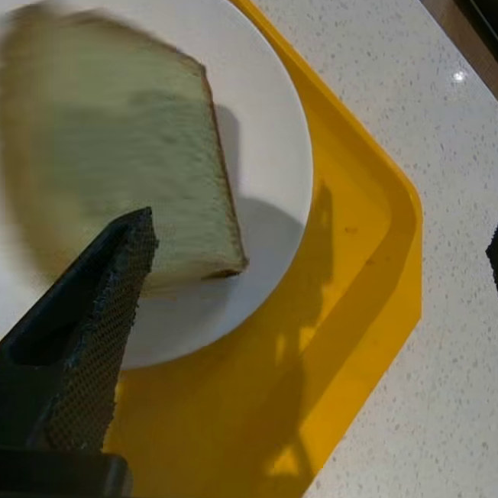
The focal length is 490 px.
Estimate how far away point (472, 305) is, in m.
0.35
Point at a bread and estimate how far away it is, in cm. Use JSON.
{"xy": [106, 118], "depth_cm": 21.8}
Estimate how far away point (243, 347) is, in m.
0.27
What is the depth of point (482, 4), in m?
1.45
